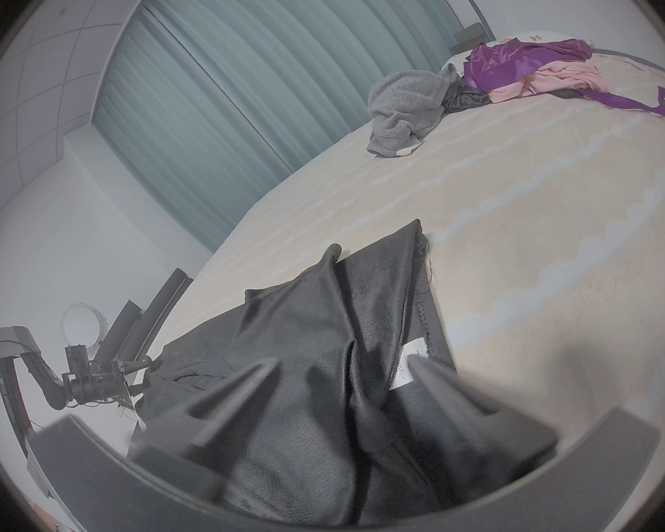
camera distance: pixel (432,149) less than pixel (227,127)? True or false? True.
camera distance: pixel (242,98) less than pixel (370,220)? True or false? False.
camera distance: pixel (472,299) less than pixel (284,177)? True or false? True.
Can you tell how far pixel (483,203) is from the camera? 12.2 centimeters.
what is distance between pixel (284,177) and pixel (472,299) 173.8 centimeters.
